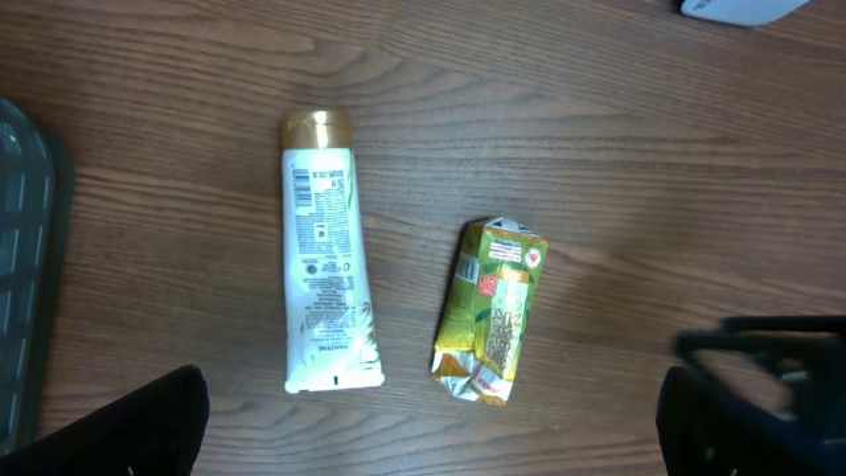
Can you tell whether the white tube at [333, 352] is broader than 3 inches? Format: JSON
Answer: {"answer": false}
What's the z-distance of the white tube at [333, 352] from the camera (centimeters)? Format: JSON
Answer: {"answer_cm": 32.4}
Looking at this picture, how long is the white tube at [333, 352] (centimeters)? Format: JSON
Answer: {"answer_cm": 20.8}
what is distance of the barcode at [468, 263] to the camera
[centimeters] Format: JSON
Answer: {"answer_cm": 32.5}
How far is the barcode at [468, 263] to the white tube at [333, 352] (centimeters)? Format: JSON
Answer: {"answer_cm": 12.2}
